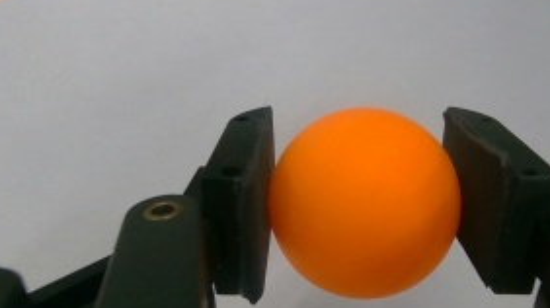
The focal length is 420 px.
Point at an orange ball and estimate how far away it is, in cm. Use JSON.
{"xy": [365, 201], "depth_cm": 8.5}
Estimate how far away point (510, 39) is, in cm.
25.3
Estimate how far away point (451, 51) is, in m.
0.24
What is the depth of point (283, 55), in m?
0.22
